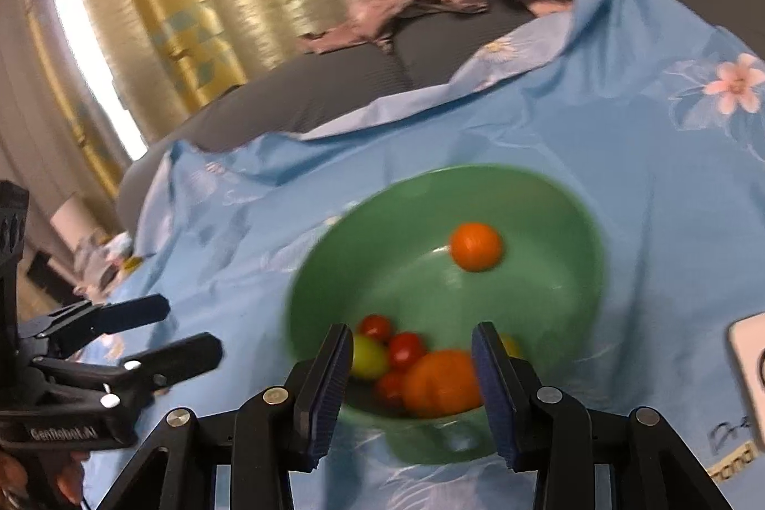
<question>Looking at the orange near (477, 246), how wide is it (millimeters)? Tell me briefly.</question>
<answer>Something like 42 millimeters.</answer>
<question>How much distance lies between the orange near (477, 246) and the green bowl near (384, 261), point to point (millimeters)? Tell me briefly.</question>
<answer>About 82 millimeters.</answer>
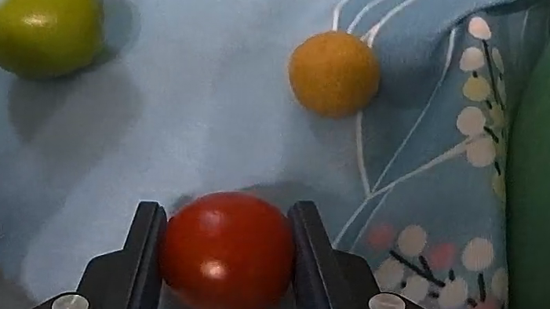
<question>Looking at the yellow-green fruit near (336, 71), how wide is it (millimeters)? Tell me briefly.</question>
<answer>Something like 26 millimeters.</answer>
<question>How much distance lies between the green fruit near (43, 32) and the yellow-green fruit near (336, 71), point to point (millimeters)? Tell me briefly.</question>
<answer>About 89 millimeters.</answer>
